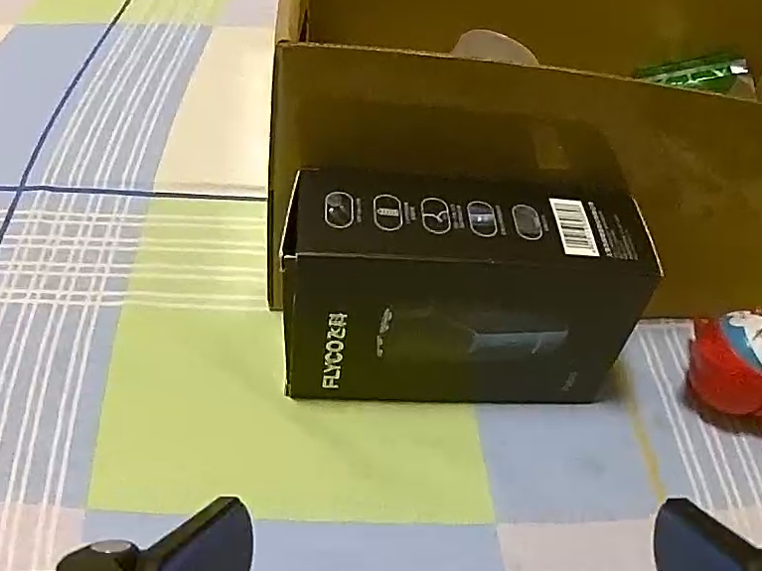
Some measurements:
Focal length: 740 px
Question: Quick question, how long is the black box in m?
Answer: ~0.127 metres

